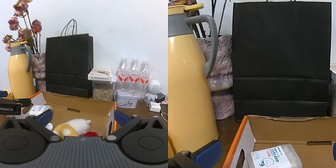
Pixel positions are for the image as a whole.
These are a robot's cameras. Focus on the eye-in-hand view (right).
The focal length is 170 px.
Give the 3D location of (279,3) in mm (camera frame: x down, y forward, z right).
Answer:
(-201, 388, 62)

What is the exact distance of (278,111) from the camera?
0.45 meters

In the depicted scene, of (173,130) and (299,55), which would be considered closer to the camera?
(173,130)

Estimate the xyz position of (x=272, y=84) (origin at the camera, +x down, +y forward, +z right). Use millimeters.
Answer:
(0, 436, 51)

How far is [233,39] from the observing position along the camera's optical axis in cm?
42.6

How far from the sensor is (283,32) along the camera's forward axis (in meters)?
0.40

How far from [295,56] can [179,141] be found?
0.33 meters

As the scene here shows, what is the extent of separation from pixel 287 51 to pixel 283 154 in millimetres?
249

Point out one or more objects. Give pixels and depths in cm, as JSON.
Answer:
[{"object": "yellow jug", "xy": [180, 82], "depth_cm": 30.1}]

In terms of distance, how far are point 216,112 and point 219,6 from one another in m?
0.33

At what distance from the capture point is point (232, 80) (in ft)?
1.53

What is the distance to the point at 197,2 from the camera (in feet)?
1.68

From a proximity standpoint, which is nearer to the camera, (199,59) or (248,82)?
(199,59)

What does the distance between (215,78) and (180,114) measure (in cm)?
15.6

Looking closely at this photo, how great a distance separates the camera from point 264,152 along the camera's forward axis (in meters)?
0.27

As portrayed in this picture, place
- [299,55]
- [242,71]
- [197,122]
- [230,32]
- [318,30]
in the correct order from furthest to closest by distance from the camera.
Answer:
[230,32], [242,71], [299,55], [318,30], [197,122]

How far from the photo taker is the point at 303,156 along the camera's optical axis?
1.020 feet

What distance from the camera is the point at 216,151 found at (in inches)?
5.01
